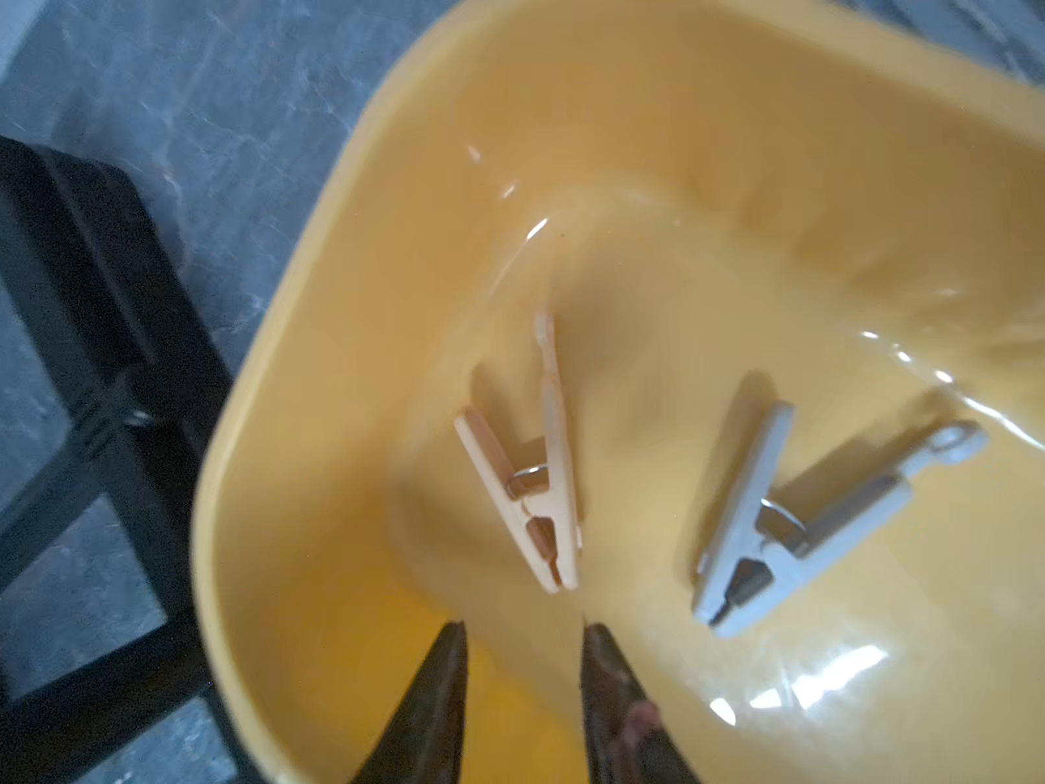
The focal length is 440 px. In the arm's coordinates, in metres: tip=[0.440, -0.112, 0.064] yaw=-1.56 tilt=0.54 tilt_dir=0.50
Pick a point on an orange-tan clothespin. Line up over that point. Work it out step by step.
Orange-tan clothespin: at (535, 490)
Where the gripper would land: (565, 578)
Gap right in the image: about -0.010 m
Gap up in the image: about 0.024 m
Image right, in the arm's axes = (cos(yaw), sin(yaw)) = (cos(-1.56), sin(-1.56)) = (0.011, -1.000)
Image up, in the arm's axes = (-sin(yaw), cos(yaw)) = (1.000, 0.011)
Move = gap right * image right + gap up * image up = -0.010 * (0.011, -1.000) + 0.024 * (1.000, 0.011) = (0.024, 0.010) m
Goal = tip + move = (0.440, -0.112) + (0.024, 0.010) = (0.464, -0.102) m
Length of the move = sqrt(0.024^2 + 0.010^2) = 0.026 m
Lined up before the move (within 0.02 m)? 0.026 >= 0.02, so no
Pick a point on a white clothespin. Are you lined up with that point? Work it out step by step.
White clothespin: at (801, 522)
Where the gripper would land: (565, 578)
Gap right in the image: about 0.064 m
Gap up in the image: about 0.018 m
Image right, in the arm's axes = (cos(yaw), sin(yaw)) = (cos(-1.56), sin(-1.56)) = (0.011, -1.000)
Image up, in the arm's axes = (-sin(yaw), cos(yaw)) = (1.000, 0.011)
Move = gap right * image right + gap up * image up = 0.064 * (0.011, -1.000) + 0.018 * (1.000, 0.011) = (0.019, -0.064) m
Goal = tip + move = (0.440, -0.112) + (0.019, -0.064) = (0.459, -0.176) m
Length of the move = sqrt(0.019^2 + (-0.064)^2) = 0.067 m
Lined up (within 0.02 m)? 0.067 >= 0.02, so no
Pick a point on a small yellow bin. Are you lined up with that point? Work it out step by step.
Small yellow bin: at (249, 406)
Where the gripper would land: (565, 578)
Gap right in the image: about -0.064 m
Gap up in the image: about 0.048 m
Image right, in the arm's axes = (cos(yaw), sin(yaw)) = (cos(-1.56), sin(-1.56)) = (0.011, -1.000)
Image up, in the arm's axes = (-sin(yaw), cos(yaw)) = (1.000, 0.011)
Move = gap right * image right + gap up * image up = -0.064 * (0.011, -1.000) + 0.048 * (1.000, 0.011) = (0.047, 0.065) m
Goal = tip + move = (0.440, -0.112) + (0.047, 0.065) = (0.487, -0.047) m
Length of the move = sqrt(0.047^2 + 0.065^2) = 0.080 m
Lined up (within 0.02 m)? 0.080 >= 0.02, so no
